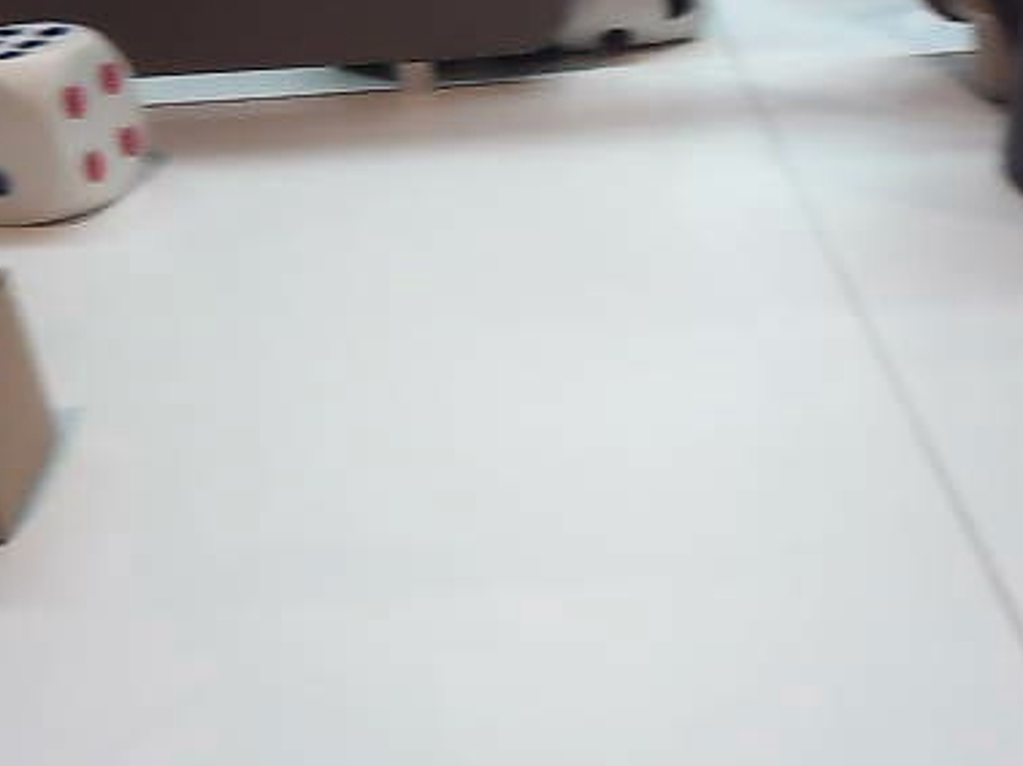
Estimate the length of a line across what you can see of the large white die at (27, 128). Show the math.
True size ≈ 10.4 cm
Endpoints: (6, 25), (46, 221)
Apparent size = √((46 − 6)² + (221 − 25)²) = 200 px
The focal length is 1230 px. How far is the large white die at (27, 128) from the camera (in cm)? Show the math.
Distance = focal length × true size ÷ apparent size = 1230 × 10.4 ÷ 200 = 64.0 cm
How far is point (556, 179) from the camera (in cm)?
62.0
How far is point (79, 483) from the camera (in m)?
0.410
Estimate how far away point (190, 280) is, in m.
0.545
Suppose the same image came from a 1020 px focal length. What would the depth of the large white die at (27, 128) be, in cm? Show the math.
Distance = focal length × true size ÷ apparent size = 1020 × 10.4 ÷ 200 = 53.0 cm
